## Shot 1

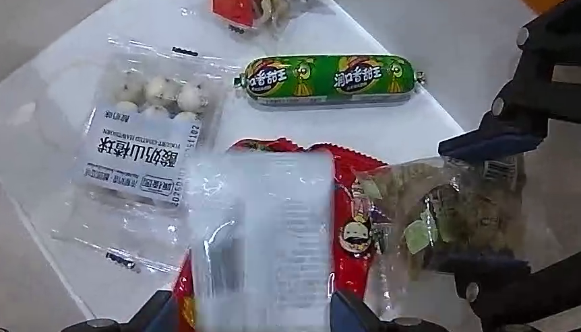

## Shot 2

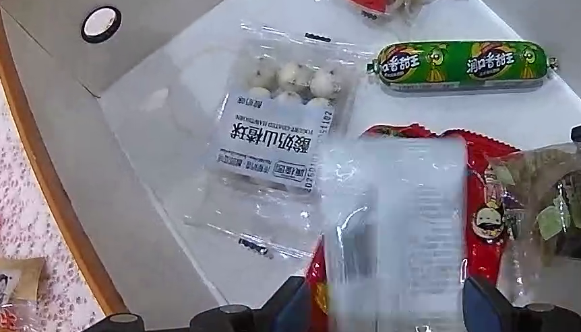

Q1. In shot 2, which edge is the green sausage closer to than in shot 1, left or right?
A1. right

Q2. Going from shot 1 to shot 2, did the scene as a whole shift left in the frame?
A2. no

